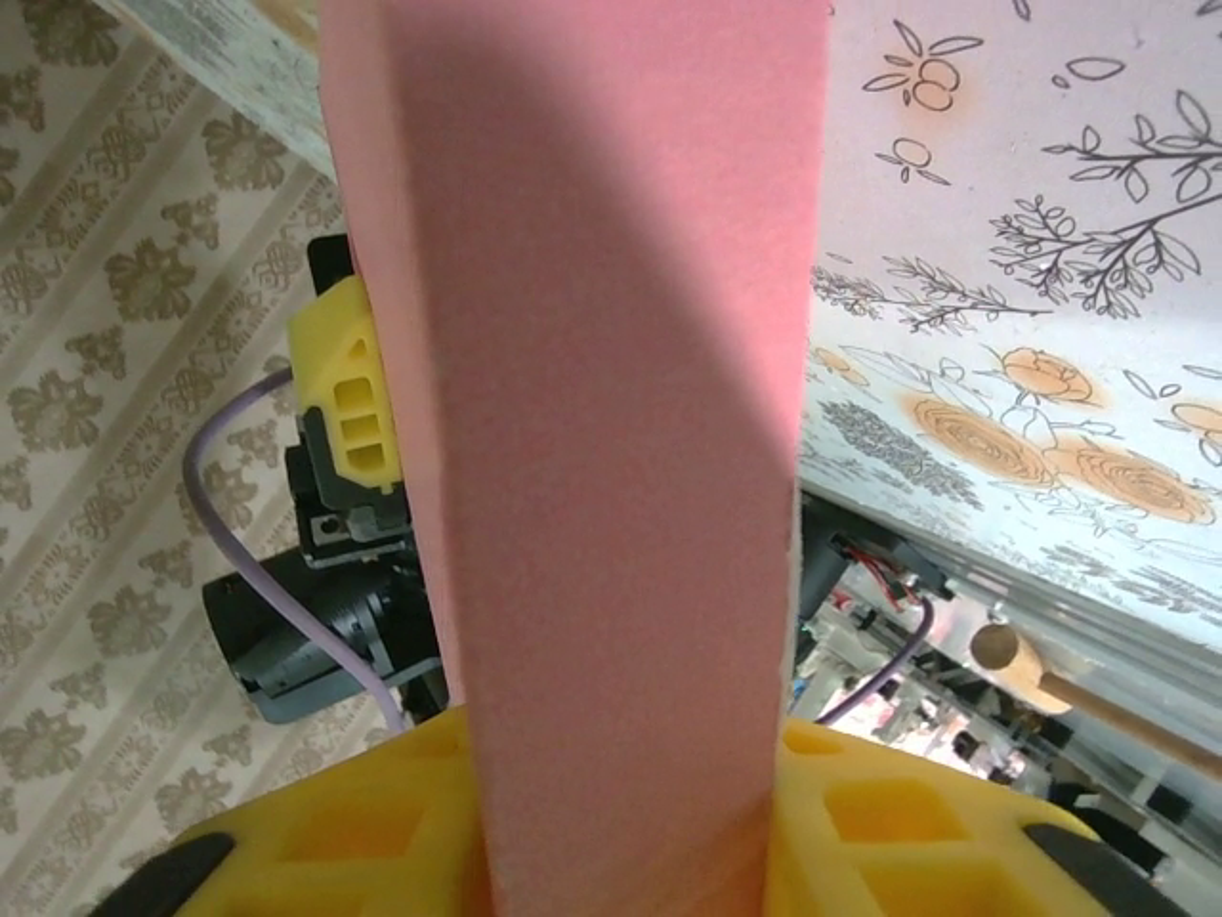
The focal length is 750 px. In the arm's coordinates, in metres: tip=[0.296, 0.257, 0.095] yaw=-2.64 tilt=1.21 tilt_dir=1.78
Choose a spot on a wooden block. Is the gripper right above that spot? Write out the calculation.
Wooden block: at (579, 180)
Spot straight below the gripper: (1031, 191)
Error right in the picture ≈ -0.034 m
Error up in the picture ≈ 0.047 m
Picture right, in the arm's axes = (cos(yaw), sin(yaw)) = (cos(-2.64), sin(-2.64)) = (-0.877, -0.481)
Picture up, in the arm's axes = (-sin(yaw), cos(yaw)) = (0.481, -0.877)
Move = error right · picture right + error up · picture up = -0.034 · (-0.877, -0.481) + 0.047 · (0.481, -0.877) = (0.052, -0.025) m
Target = tip + move = (0.296, 0.257) + (0.052, -0.025) = (0.348, 0.232) m
Distance to move = √(0.052² + (-0.025)²) = 0.058 m
Lined up (within 0.02 m)? 0.058 ≥ 0.02, so no
